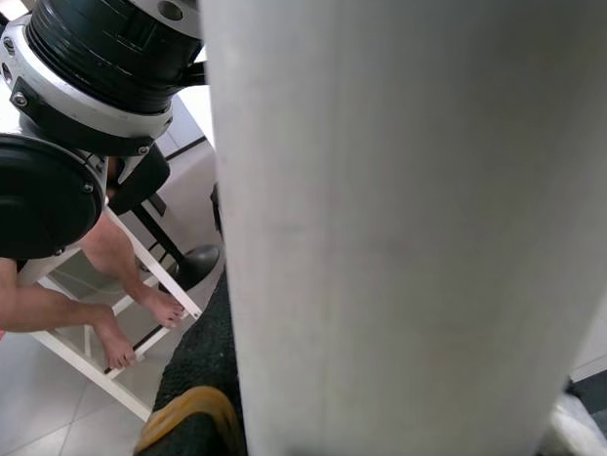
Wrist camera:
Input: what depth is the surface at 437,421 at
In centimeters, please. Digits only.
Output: 6.1
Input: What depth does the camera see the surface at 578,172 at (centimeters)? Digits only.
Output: 4.6
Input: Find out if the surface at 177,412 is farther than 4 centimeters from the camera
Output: yes
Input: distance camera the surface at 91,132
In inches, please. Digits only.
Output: 6.9
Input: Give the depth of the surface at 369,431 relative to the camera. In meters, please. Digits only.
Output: 0.063
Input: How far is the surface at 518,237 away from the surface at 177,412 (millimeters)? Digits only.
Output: 58
